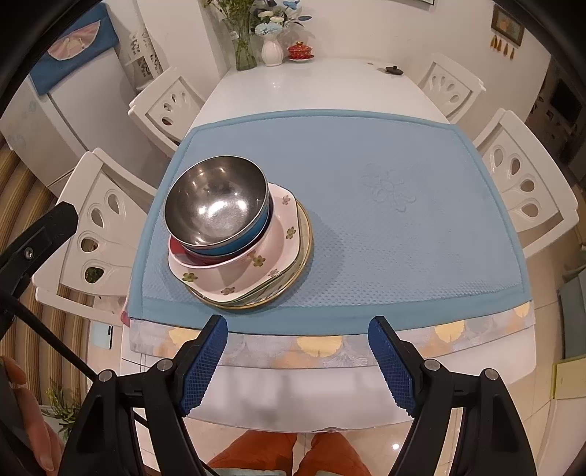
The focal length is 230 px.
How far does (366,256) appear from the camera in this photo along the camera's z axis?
0.31 meters

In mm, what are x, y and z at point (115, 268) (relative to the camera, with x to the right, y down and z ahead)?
(-385, 20, 371)

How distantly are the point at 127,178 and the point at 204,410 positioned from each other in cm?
52.3

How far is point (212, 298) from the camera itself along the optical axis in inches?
9.76

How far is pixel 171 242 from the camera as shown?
0.23 meters

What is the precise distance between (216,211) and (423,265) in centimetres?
29.2

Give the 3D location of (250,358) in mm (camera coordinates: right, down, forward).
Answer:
(-58, 129, 269)

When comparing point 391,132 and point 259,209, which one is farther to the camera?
point 391,132

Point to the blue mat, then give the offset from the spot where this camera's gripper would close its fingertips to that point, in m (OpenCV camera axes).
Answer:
[366, 227], offset (0.107, -0.084, 0.198)

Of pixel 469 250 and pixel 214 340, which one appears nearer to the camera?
pixel 214 340

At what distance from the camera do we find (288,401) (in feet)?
0.81

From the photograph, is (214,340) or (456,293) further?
(456,293)

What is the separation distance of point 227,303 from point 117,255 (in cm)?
34.1

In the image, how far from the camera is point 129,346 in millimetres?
284

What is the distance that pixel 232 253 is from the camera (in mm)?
217

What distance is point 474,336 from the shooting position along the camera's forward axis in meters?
0.24

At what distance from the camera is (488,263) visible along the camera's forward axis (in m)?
0.28

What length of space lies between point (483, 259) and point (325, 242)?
282 millimetres
